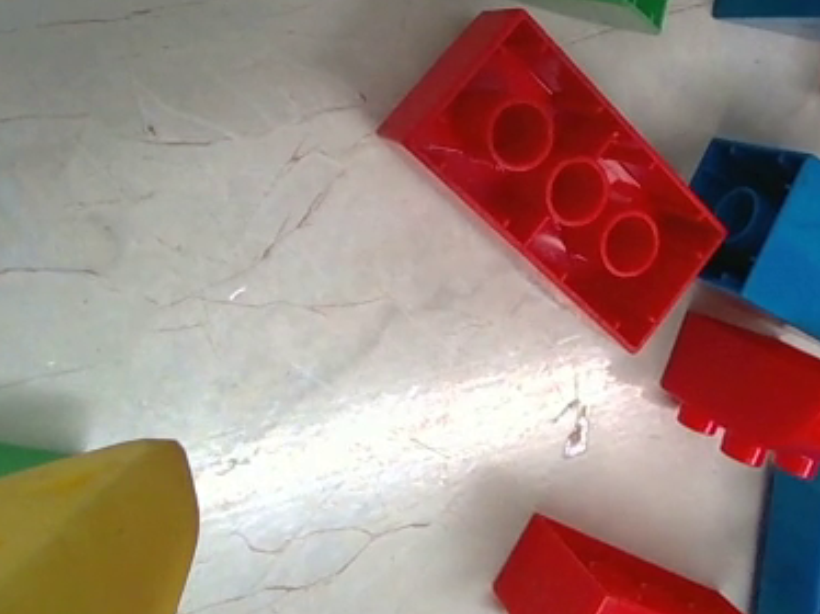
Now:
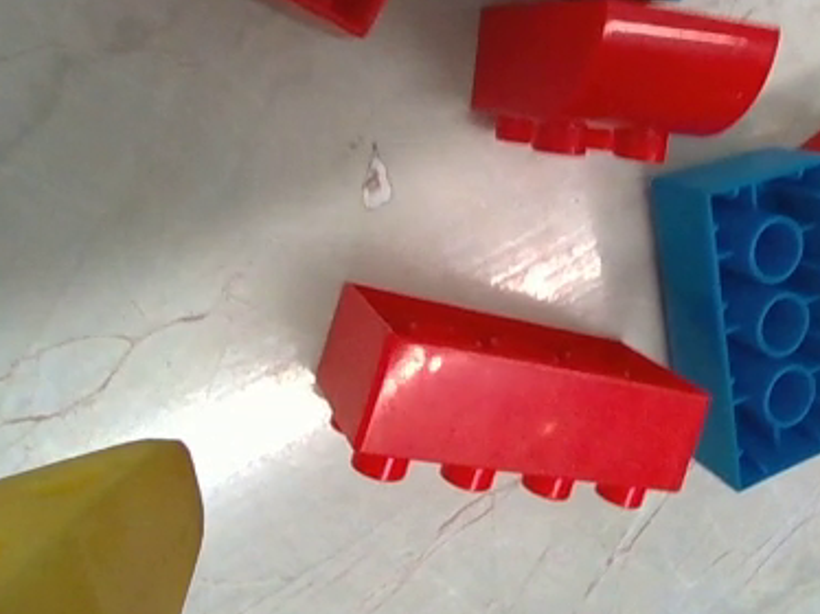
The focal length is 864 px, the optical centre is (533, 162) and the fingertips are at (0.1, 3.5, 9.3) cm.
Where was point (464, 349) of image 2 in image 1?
[633, 601]
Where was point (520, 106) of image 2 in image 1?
[710, 407]
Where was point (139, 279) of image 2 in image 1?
[392, 487]
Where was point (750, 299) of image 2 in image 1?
out of view
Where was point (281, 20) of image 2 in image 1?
[551, 304]
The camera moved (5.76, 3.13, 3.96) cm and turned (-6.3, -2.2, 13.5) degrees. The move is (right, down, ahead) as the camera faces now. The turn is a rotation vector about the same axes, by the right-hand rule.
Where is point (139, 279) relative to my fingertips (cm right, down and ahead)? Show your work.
Same point in image 1: (392, 487)
Lens distortion: small
With the camera's turn undone = (392, 487) rotated by (6.3, 2.2, -13.5) degrees = (496, 401)
Parallax in x = 496 − 139 = 357 px
Pixels from centre = 496 − 533 = -37 px
Depth = (focal length × move right − pixels from centre × move ahead) ÷ parallax = (864 × 5.76 − (-37) × 3.96) ÷ 357 = (4976.64 − (-146.52)) ÷ 357 = 5123.16 ÷ 357 = 14.4 cm
Right of the camera = (x − centre x) × depth ÷ focal length = (139 − 533) × 14.4 ÷ 864 = -6.6 cm
Down from the camera = (y − centre y) × depth ÷ focal length = (279 − 162) × 14.4 ÷ 864 = 1.9 cm
Offset = (right, down, depth) − fingertips = (-6.6, 1.9, 14.4) − (0.1, 3.5, 9.3) = (-6.7, -1.6, 5.1) cm
Would closing now pinch that exact spot? no
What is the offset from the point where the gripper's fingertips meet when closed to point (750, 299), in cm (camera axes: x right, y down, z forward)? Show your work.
Same point in image 1: out of view, so can't triangulate
Depth by eye ≈ 17.3 cm
Right of the camera = (x − centre x) × depth ÷ focal length = (750 − 533) × 17.3 ÷ 864 = 4.3 cm
Down from the camera = (y − centre y) × depth ÷ focal length = (299 − 162) × 17.3 ÷ 864 = 2.7 cm
Offset = (right, down, depth) − fingertips = (4.3, 2.7, 17.3) − (0.1, 3.5, 9.3) = (4.2, -0.8, 8.0) cm
Would closing now pinch that exact spot? no
